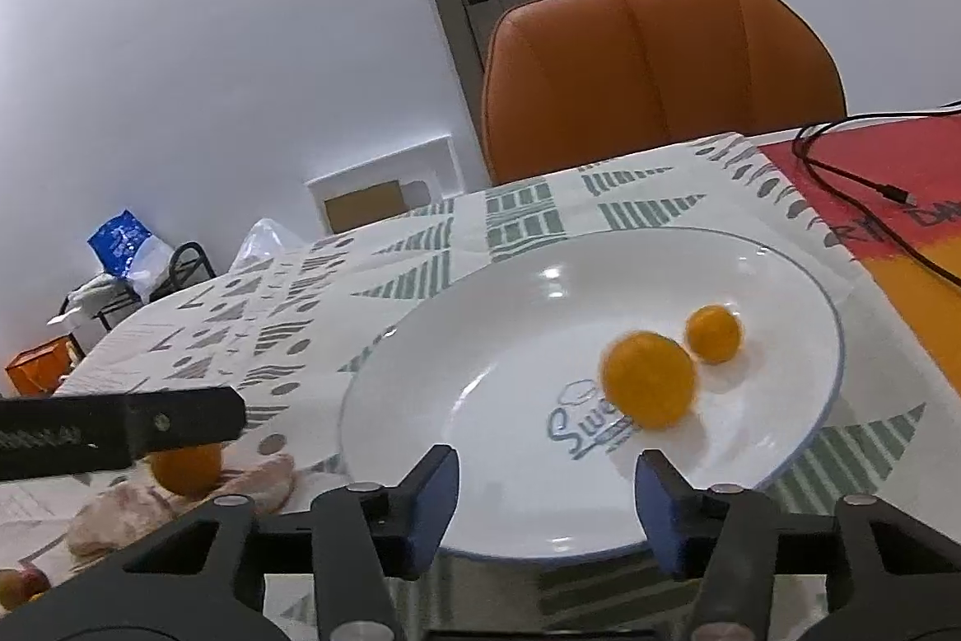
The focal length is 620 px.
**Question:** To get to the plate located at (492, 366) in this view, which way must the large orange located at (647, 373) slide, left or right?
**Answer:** left

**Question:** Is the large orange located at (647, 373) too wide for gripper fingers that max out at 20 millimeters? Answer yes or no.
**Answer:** yes

